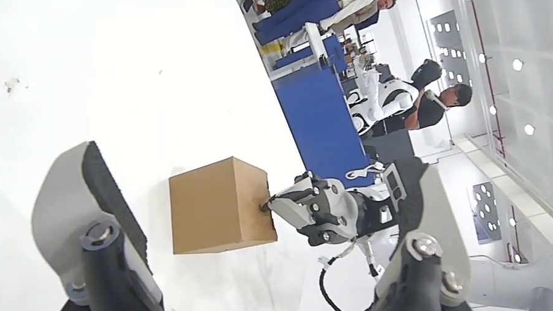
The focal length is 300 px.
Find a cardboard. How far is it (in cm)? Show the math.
Location: (215, 201)
Opposite edges: (212, 164), (226, 250)
Span in the image = √((226 − 212)² + (250 − 164)²) = 87 px
Real span ≈ 8.4 cm
Depth = focal length × real span ÷ span in the image = 300 × 8.4 ÷ 87 = 29.0 cm
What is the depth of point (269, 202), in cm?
30.4
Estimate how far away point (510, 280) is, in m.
0.558
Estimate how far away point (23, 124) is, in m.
0.197
